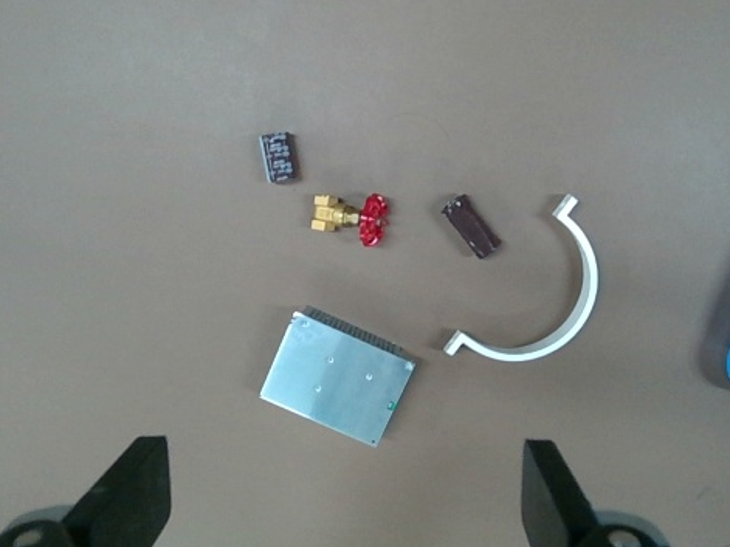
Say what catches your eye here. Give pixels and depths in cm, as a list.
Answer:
- metal box (338, 397): 60.7 cm

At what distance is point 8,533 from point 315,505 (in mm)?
605

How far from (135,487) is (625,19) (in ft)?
1.942

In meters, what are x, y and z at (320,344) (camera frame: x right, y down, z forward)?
(-0.044, 0.070, 0.599)

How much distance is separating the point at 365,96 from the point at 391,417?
335 millimetres

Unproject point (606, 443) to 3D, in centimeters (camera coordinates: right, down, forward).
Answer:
(25.7, 18.0, 63.5)

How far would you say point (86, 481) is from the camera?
69.0 centimetres

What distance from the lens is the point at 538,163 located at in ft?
1.924

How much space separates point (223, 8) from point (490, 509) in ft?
1.938

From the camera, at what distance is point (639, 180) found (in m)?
0.582

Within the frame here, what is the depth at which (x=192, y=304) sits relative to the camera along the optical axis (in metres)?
0.642

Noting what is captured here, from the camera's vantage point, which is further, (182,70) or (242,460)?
(242,460)

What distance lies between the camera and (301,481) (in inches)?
26.37

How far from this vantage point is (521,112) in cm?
57.9

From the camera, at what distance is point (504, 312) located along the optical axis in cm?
61.7

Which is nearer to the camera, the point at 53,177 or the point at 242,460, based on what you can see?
the point at 53,177

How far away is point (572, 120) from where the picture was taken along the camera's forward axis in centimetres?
57.6

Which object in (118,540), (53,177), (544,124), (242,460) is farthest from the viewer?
(242,460)
